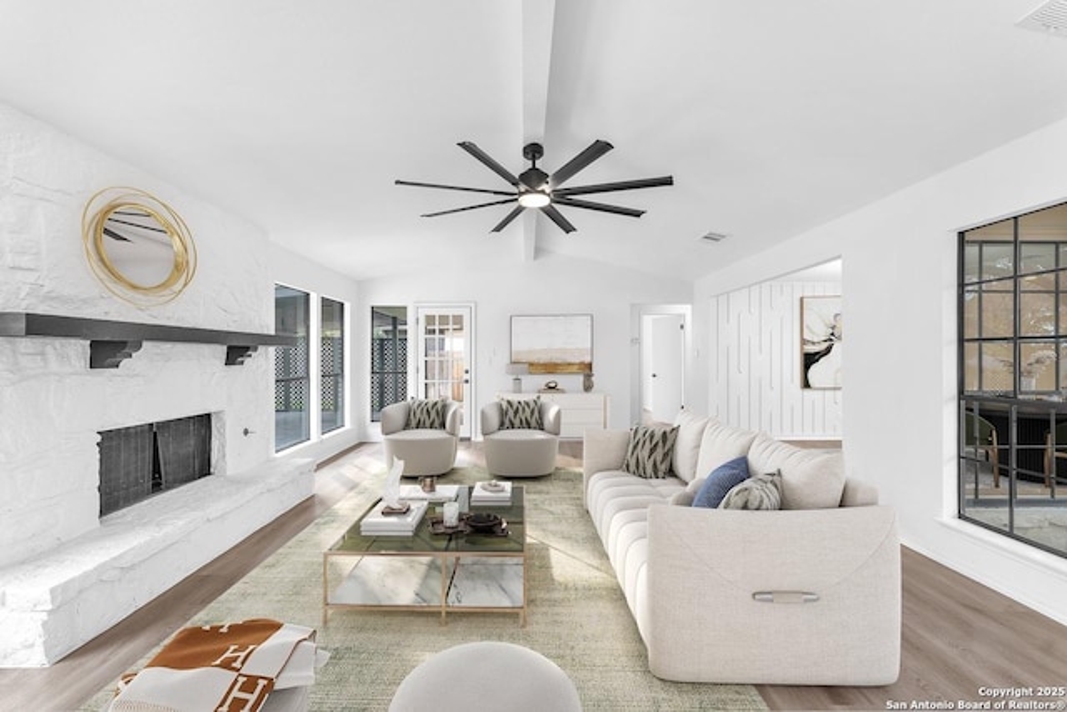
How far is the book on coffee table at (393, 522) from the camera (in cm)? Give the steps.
Opposite edges: (362, 519), (422, 518)
True size ≈ 31.3 cm
Size in pixels = √((422 − 362)² + (519 − 518)²) = 60 px
Focal length ≈ 510 px
Distance = focal length × true size ÷ size in pixels = 510 × 31.3 ÷ 60 = 266.1 cm
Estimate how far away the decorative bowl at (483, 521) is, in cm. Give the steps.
Opposite edges: (466, 522), (501, 523)
True size ≈ 18.7 cm
Size in pixels = √((501 − 466)² + (523 − 522)²) = 35 px
Distance = focal length × true size ÷ size in pixels = 510 × 18.7 ÷ 35 = 272.5 cm
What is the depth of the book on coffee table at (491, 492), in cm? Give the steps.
Opposite edges: (471, 492), (512, 492)
True size ≈ 26.2 cm
Size in pixels = 512 − 471 = 41 px
Distance = focal length × true size ÷ size in pixels = 510 × 26.2 ÷ 41 = 325.9 cm
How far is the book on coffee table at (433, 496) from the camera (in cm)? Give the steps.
Opposite edges: (399, 493), (459, 493)
True size ≈ 39.3 cm
Size in pixels = 459 − 399 = 60 px
Distance = focal length × true size ÷ size in pixels = 510 × 39.3 ÷ 60 = 334.1 cm
